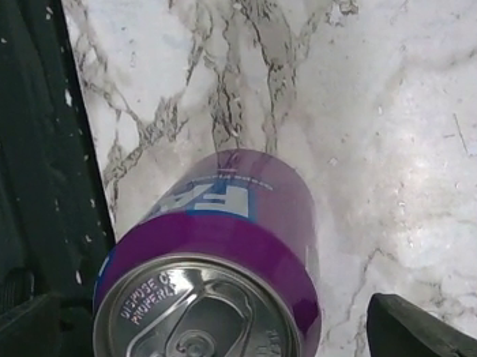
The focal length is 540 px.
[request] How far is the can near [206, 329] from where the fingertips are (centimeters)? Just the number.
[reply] 1.5
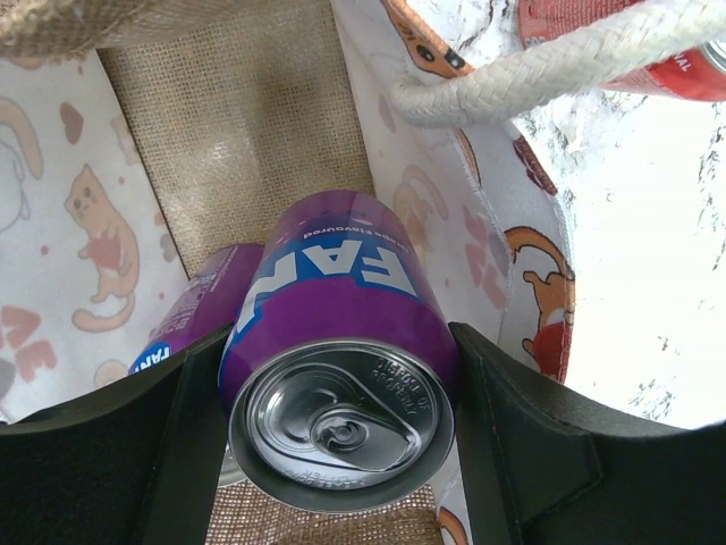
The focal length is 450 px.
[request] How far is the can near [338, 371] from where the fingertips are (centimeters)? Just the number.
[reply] 4.8
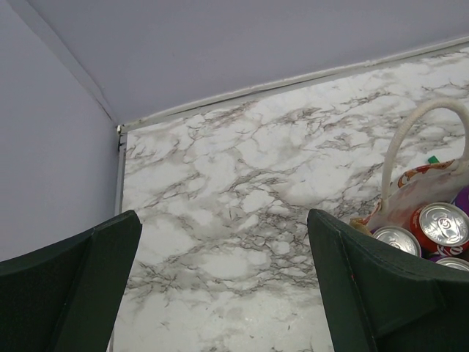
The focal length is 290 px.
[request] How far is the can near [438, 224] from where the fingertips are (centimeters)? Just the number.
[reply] 30.5
